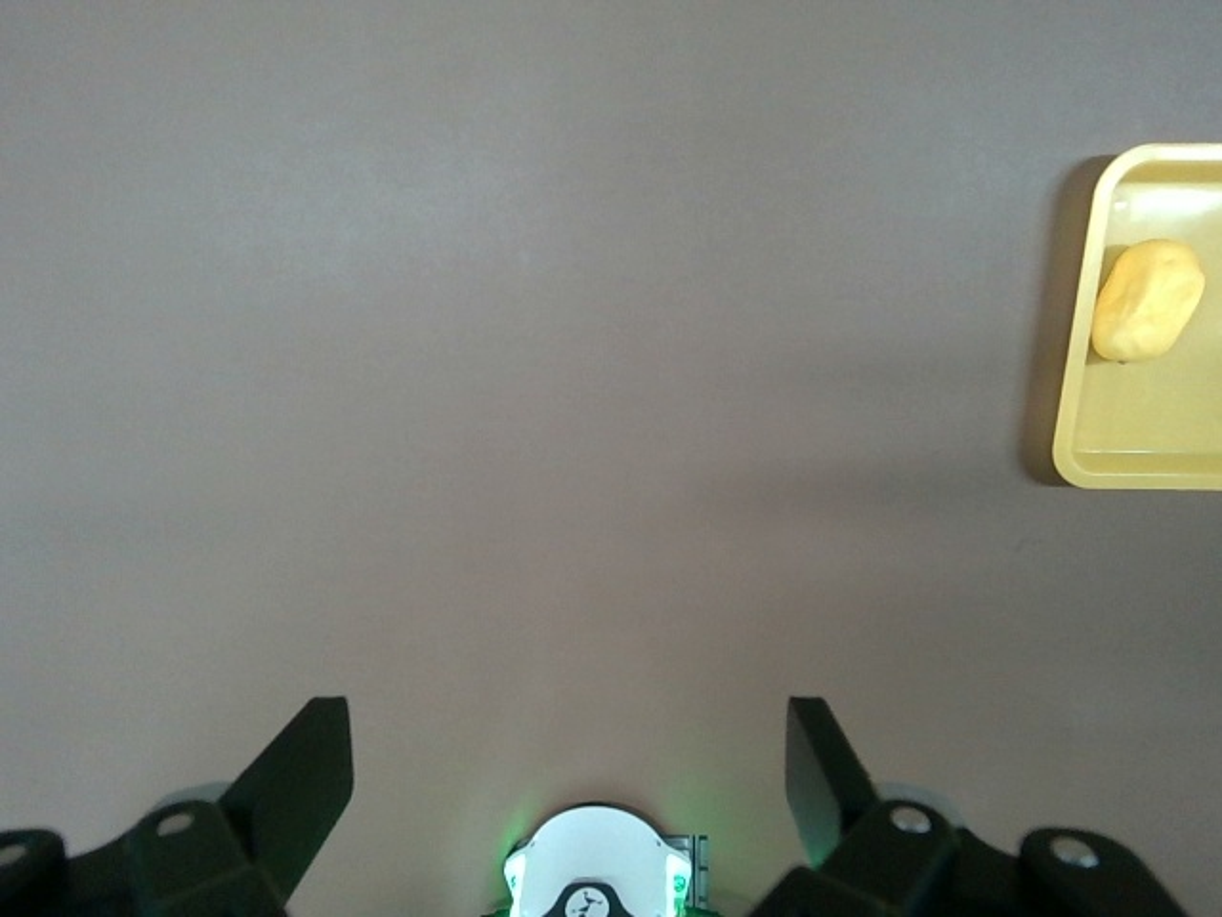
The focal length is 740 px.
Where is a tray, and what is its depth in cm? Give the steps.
Pixel: (1138, 425)
Edges: (1137, 148), (1137, 488)
Size in pixels = 488 − 148 = 340 px
Real size ≈ 26.3 cm
Distance = focal length × real size / size in pixels = 740 × 26.3 / 340 = 57.2 cm
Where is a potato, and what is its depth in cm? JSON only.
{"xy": [1148, 300], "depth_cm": 54.9}
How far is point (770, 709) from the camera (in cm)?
69.2
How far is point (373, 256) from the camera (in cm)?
60.5
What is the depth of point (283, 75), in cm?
57.1
